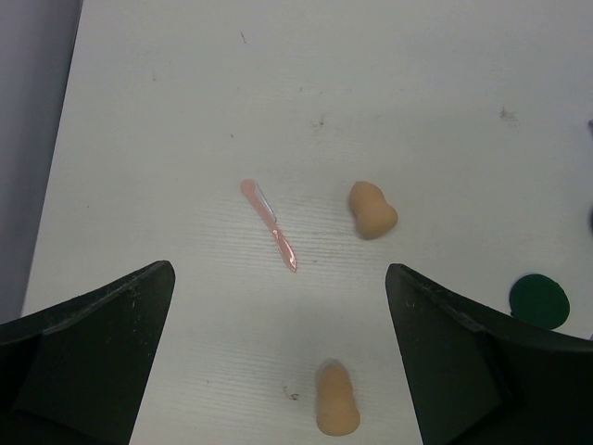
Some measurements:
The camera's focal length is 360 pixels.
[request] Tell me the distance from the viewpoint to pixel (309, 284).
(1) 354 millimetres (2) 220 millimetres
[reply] (1)
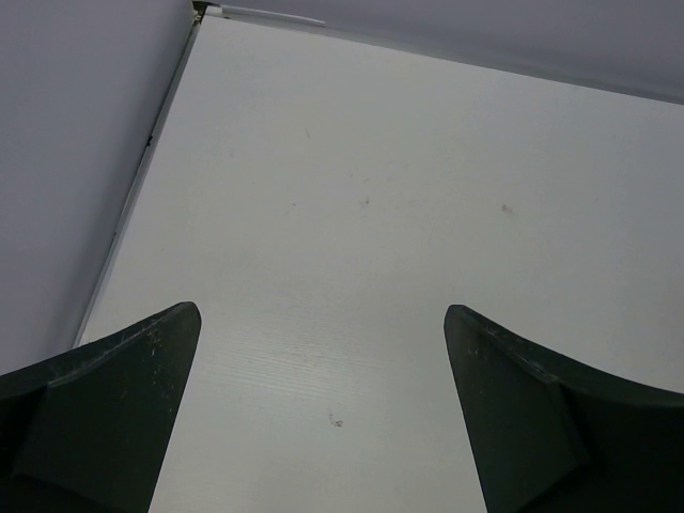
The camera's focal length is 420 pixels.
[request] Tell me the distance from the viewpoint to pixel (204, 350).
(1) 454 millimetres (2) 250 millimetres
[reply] (1)
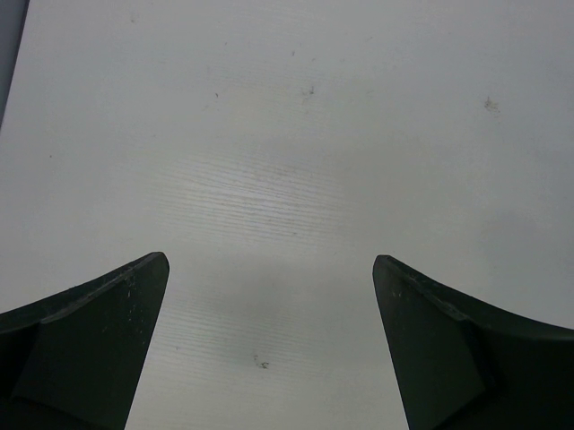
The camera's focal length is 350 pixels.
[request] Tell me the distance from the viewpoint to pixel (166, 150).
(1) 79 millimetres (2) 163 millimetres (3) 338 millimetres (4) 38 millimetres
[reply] (3)
